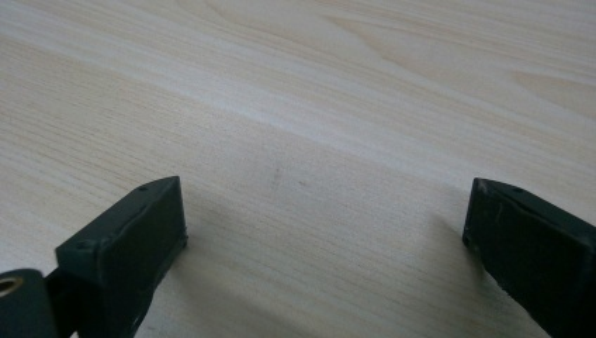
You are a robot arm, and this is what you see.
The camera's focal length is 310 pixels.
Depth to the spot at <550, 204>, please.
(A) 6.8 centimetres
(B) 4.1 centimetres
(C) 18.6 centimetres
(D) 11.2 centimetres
A
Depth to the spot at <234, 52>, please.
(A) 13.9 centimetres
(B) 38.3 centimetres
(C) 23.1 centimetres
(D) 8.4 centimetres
A
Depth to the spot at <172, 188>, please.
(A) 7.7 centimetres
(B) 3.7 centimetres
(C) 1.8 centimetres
A
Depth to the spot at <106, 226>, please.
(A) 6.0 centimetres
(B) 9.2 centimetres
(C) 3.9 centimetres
A
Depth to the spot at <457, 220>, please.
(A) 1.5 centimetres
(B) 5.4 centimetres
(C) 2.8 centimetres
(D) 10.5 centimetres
D
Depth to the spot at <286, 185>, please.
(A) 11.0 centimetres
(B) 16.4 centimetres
A
